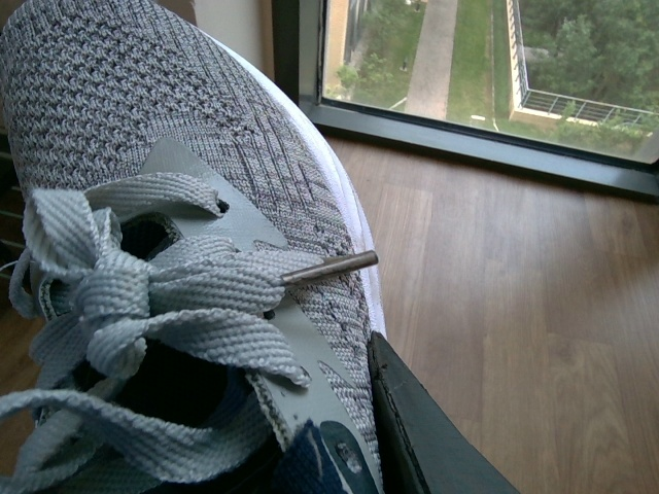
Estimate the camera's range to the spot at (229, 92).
Roughly 112 millimetres from the viewpoint.
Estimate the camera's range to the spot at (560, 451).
Roughly 590 millimetres from the viewpoint.
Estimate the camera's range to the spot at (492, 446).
Roughly 587 millimetres from the viewpoint.
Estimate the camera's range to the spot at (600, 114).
Roughly 907 millimetres from the viewpoint.
